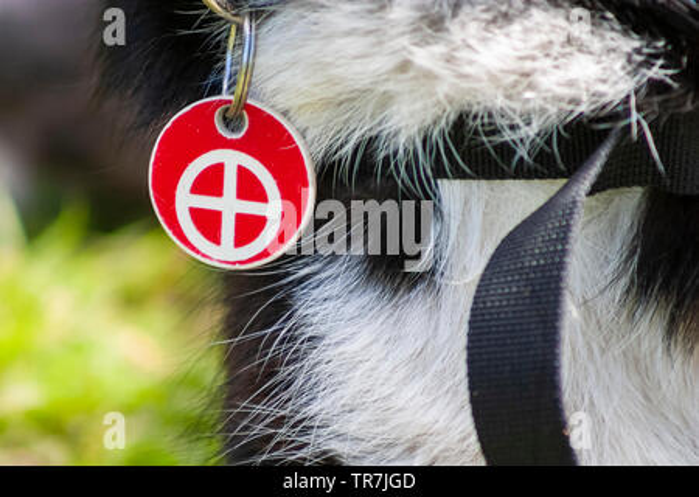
The breadth of the round red tag located at (232, 185) is about 0.031 m.
